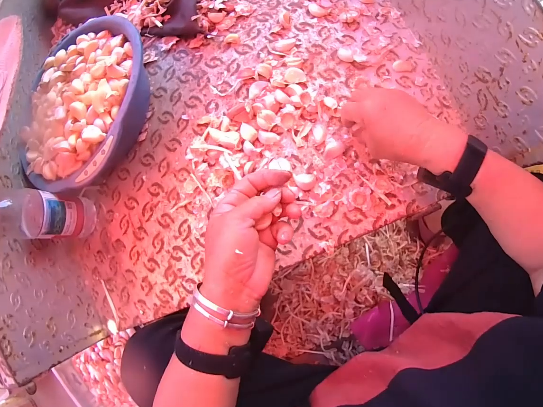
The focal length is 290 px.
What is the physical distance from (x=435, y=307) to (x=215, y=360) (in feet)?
1.096

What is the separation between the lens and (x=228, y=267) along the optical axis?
232 mm

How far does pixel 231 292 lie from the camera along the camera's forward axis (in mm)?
236

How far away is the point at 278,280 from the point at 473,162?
21.95 inches

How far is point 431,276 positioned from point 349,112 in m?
0.526

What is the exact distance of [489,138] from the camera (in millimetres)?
299

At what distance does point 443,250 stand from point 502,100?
506mm

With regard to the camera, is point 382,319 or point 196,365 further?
point 382,319

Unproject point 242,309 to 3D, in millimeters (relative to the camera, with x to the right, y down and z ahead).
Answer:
(-28, 92, 244)

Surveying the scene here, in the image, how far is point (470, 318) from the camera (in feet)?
0.697

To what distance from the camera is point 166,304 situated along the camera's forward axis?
0.397 metres

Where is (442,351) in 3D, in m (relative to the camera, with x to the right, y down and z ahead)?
(0.165, 0.150, 0.227)

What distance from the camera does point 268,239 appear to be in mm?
290

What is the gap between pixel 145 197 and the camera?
1.350 feet

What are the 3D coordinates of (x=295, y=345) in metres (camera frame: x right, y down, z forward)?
(0.054, 0.377, 0.710)

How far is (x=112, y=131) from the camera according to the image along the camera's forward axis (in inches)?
12.40

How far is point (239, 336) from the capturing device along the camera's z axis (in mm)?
245

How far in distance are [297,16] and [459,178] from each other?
34.9 cm

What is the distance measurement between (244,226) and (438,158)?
7.50 inches
